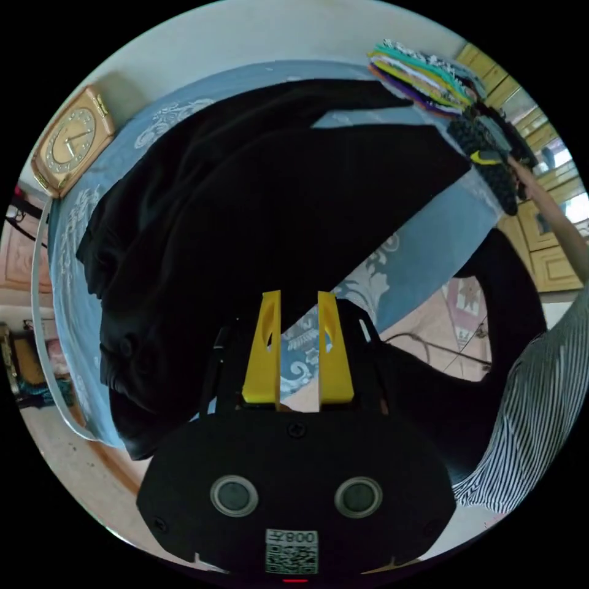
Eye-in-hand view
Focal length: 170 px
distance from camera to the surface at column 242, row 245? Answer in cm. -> roughly 19.1 centimeters
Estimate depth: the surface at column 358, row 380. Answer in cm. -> roughly 6.7 centimeters
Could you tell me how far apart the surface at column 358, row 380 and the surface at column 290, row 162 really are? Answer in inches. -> roughly 11.0 inches
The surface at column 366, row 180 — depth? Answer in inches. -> roughly 9.0 inches
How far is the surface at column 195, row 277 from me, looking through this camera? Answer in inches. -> roughly 7.1 inches
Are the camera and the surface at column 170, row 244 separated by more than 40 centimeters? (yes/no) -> no
